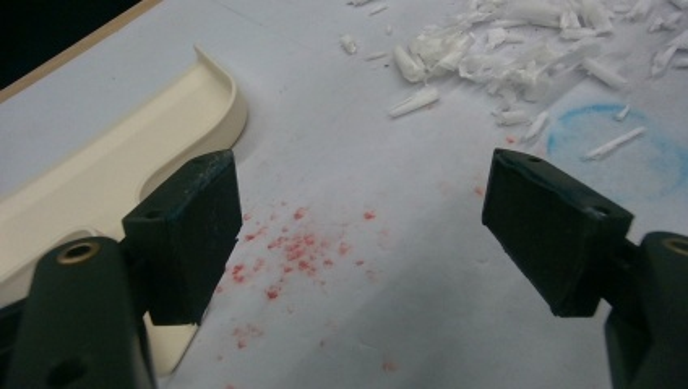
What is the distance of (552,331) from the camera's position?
4.33 inches

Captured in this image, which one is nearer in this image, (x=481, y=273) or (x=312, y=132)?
(x=481, y=273)

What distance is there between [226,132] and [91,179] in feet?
0.32

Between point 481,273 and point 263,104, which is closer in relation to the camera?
point 481,273

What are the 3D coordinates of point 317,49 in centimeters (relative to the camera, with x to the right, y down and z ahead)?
(-1.7, -9.4, 22.7)

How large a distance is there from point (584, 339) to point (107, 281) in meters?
0.13

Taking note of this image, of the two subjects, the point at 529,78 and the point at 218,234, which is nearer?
the point at 218,234

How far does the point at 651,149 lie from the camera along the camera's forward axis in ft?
0.43

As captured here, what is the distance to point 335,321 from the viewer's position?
0.13m

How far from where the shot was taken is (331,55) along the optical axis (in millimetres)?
219

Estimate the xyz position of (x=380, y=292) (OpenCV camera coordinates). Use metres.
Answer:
(0.013, 0.036, 0.131)

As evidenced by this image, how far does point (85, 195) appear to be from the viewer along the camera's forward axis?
208 millimetres

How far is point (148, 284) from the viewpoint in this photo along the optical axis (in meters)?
0.08

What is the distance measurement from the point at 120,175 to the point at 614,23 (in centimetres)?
27.7

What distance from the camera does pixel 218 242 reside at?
94mm

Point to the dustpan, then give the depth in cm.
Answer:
(104, 170), 21.6 cm

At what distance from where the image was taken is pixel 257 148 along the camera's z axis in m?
0.19

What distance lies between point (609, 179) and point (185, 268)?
146mm
